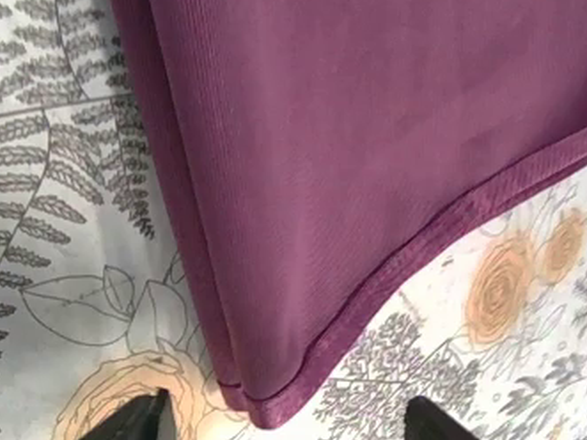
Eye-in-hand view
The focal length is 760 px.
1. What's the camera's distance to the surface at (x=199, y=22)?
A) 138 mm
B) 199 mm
A)
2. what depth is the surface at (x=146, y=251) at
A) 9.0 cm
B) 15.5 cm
B)
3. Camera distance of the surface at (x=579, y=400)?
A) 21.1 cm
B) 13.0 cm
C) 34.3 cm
C)
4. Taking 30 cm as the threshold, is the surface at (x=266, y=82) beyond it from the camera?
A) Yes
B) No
B)
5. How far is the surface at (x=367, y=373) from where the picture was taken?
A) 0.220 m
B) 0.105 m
A)
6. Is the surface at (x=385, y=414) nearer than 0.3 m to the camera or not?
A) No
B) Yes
B)
